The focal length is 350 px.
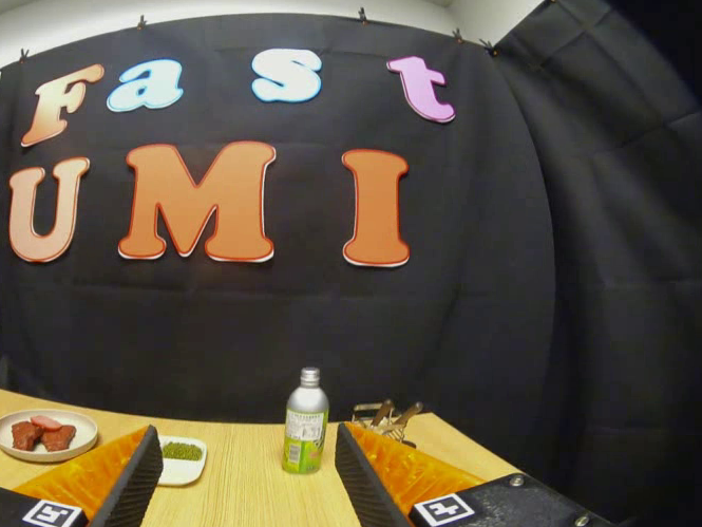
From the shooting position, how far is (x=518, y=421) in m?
0.837

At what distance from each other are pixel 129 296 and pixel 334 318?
476 mm

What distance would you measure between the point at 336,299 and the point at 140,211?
51.2cm

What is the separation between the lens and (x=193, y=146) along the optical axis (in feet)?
2.439

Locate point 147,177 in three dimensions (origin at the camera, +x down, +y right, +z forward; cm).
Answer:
(-25.0, -47.1, 70.5)

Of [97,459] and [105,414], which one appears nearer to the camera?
[97,459]

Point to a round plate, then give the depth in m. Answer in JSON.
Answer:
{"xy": [44, 434], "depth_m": 0.322}

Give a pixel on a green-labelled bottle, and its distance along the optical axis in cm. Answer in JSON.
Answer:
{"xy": [306, 421], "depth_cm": 41.6}

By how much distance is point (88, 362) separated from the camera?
0.631 m

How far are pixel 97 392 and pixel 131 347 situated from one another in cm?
18.1

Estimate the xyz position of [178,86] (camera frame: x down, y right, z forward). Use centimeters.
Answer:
(-58.2, -42.5, 75.7)

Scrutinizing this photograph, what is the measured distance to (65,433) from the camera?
0.350 metres

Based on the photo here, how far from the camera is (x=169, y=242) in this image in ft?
2.309

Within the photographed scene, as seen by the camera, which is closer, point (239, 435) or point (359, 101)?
point (239, 435)

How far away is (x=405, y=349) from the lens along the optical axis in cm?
78.6

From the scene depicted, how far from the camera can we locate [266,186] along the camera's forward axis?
29.93 inches

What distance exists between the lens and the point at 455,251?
0.842 m

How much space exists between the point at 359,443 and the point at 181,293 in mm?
686

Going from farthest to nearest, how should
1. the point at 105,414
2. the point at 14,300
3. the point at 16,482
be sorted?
1. the point at 14,300
2. the point at 105,414
3. the point at 16,482
